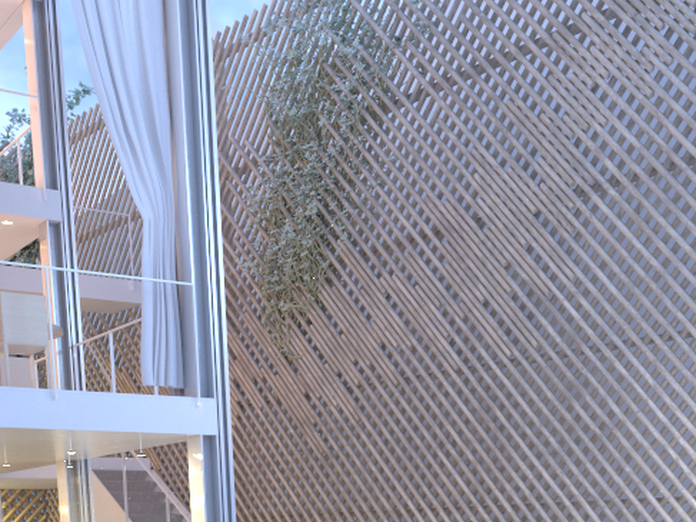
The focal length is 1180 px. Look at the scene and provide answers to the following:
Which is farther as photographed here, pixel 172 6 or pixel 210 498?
pixel 172 6

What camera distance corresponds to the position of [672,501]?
18.4 ft

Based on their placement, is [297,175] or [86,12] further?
[297,175]

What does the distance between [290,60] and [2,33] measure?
1720 mm

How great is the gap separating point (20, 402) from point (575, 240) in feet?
9.38

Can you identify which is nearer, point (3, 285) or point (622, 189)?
point (622, 189)

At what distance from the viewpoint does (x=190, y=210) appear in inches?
232

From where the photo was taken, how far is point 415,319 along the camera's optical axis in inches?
286

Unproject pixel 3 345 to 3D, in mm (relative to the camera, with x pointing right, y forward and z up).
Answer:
(-1461, 5395, -369)

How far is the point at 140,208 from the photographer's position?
19.1 feet

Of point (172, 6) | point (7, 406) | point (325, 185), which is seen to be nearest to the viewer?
point (7, 406)

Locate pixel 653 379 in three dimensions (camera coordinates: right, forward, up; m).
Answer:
(1.47, 5.83, -0.52)

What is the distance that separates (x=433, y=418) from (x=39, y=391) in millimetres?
2598

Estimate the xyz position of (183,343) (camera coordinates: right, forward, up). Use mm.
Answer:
(-762, 5801, -381)

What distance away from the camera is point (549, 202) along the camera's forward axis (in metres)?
6.53

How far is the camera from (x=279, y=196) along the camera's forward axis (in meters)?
8.26

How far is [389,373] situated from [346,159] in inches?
54.7

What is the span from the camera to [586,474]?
613 centimetres

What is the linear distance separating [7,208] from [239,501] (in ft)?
8.07

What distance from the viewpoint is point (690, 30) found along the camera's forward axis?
5.99 meters

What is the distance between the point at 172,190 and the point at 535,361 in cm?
207

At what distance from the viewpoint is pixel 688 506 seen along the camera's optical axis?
6.87m

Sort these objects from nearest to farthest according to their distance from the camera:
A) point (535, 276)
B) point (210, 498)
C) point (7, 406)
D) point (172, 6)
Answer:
point (7, 406)
point (210, 498)
point (172, 6)
point (535, 276)
